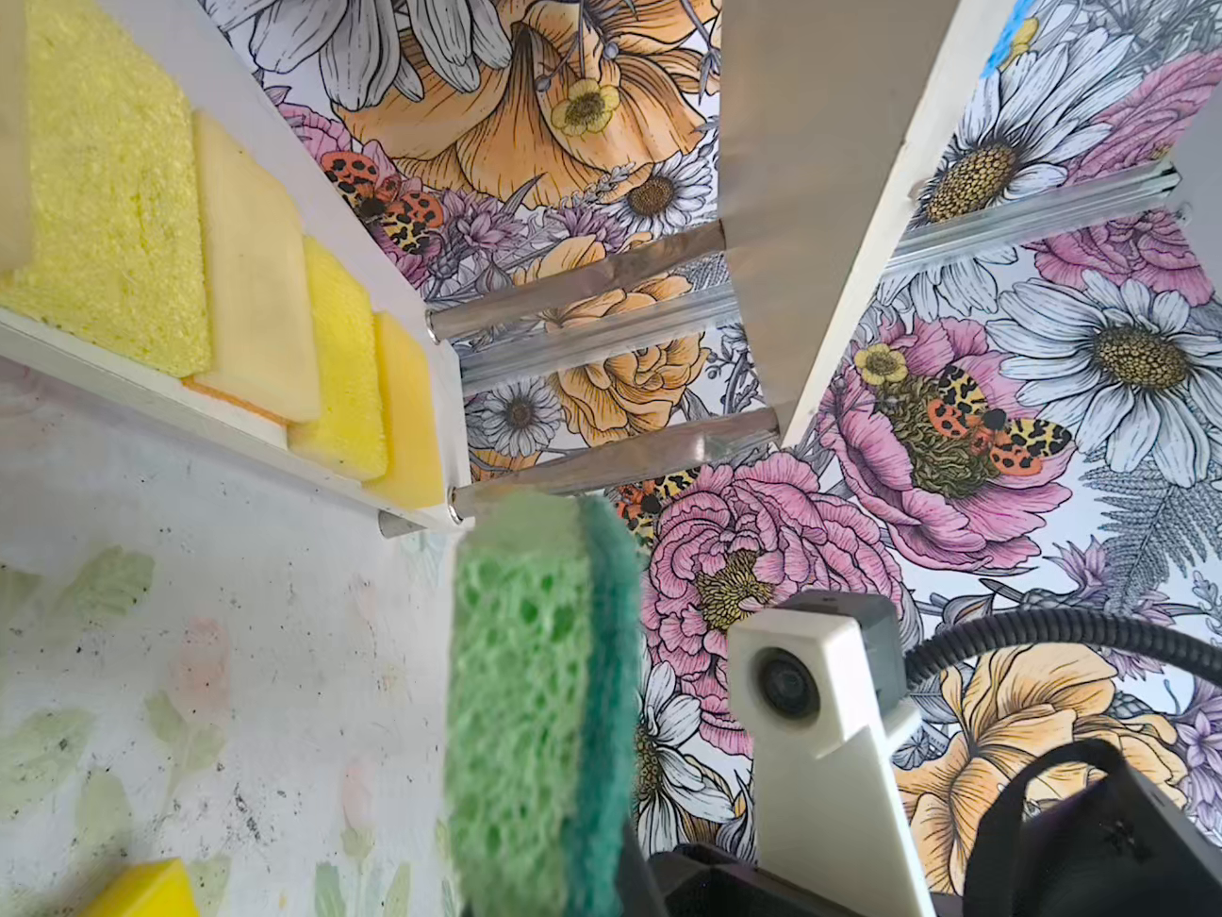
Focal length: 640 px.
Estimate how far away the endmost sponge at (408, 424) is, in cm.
44.4
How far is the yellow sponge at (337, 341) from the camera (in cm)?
35.9
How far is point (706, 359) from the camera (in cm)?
90.2
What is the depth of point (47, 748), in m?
0.238
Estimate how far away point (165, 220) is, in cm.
24.3
